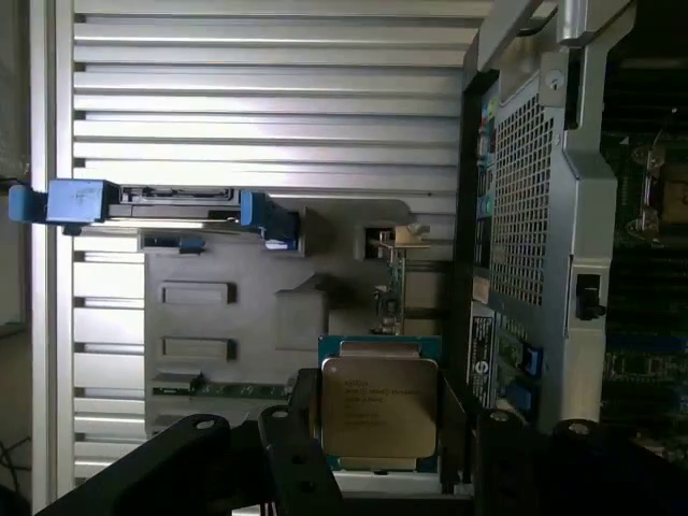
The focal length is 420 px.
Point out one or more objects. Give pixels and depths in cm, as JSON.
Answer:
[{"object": "cpu", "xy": [378, 402], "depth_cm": 14.0}]

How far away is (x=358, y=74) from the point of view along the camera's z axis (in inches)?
13.53

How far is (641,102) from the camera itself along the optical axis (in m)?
0.315

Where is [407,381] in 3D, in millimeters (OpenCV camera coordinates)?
(21, 39, 140)

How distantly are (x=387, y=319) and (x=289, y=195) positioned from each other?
0.449ft

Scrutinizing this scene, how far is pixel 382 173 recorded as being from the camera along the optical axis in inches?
13.67

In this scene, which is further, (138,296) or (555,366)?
(138,296)

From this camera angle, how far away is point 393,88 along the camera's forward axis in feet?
1.126

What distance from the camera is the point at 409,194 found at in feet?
1.139

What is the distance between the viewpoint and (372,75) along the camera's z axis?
343 millimetres

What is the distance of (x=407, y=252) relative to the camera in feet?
1.144

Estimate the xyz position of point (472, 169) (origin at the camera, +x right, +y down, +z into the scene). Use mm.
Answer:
(99, -72, 323)

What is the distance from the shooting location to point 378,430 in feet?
0.457

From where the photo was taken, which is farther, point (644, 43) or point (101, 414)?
point (101, 414)

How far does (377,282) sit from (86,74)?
301 mm

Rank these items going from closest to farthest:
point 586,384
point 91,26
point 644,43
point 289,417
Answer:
point 289,417, point 586,384, point 644,43, point 91,26

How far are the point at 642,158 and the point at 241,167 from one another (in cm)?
31.5

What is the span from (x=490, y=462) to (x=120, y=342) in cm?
35.6
